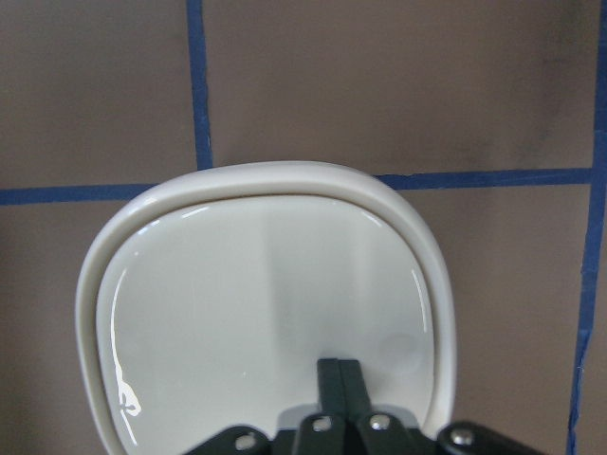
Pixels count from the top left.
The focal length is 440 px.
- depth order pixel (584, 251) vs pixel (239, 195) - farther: pixel (584, 251)
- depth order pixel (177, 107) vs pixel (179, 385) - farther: pixel (177, 107)
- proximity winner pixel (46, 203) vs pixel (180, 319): pixel (180, 319)
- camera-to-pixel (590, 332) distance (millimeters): 287
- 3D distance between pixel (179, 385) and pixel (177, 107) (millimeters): 165
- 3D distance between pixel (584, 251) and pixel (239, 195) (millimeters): 235
